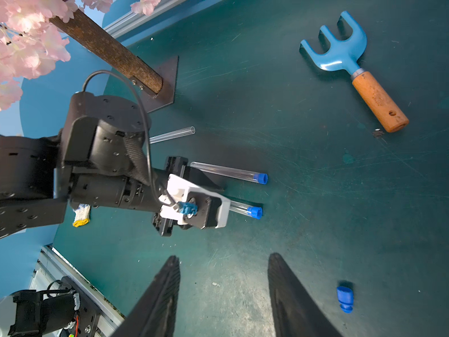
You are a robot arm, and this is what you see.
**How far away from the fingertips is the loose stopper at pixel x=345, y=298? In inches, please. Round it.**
8 inches

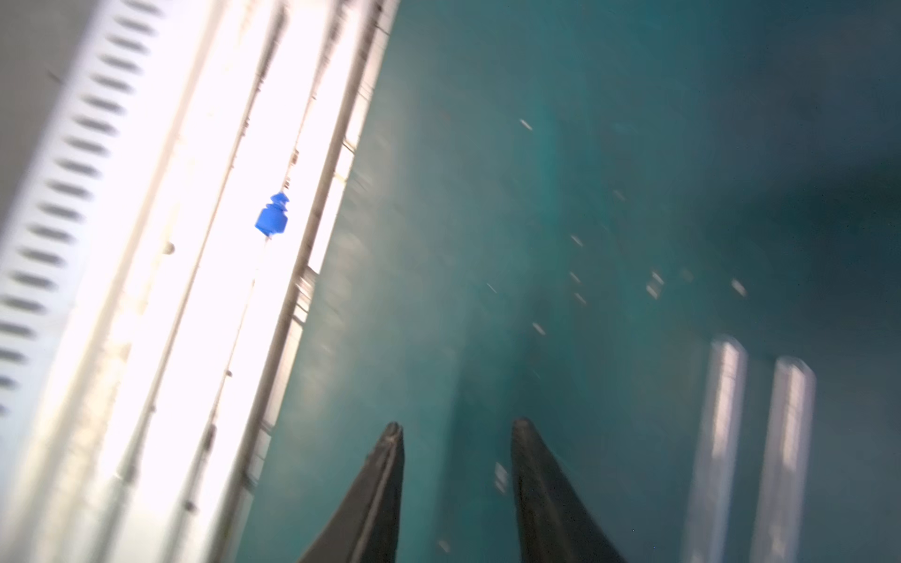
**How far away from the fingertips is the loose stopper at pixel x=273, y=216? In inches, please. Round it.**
6 inches

